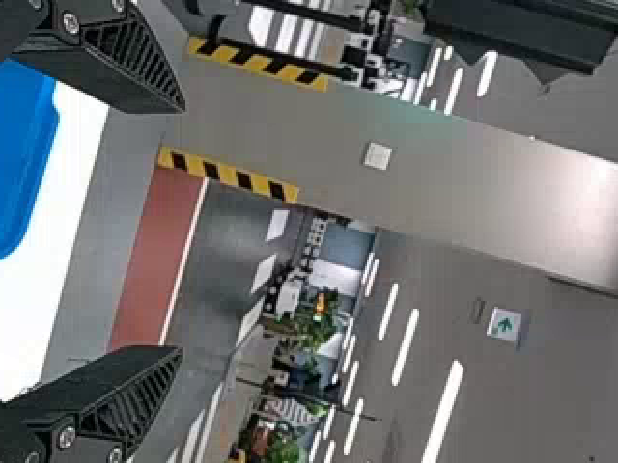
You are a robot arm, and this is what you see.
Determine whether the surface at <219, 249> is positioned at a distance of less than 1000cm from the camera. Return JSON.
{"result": true}
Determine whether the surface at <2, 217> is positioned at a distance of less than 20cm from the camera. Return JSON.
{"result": false}
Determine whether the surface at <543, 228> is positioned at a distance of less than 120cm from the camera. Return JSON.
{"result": false}
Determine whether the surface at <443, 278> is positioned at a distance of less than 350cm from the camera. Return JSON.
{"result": false}
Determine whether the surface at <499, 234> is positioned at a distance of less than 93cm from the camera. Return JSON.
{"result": false}
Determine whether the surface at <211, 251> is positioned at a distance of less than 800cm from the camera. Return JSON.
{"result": true}
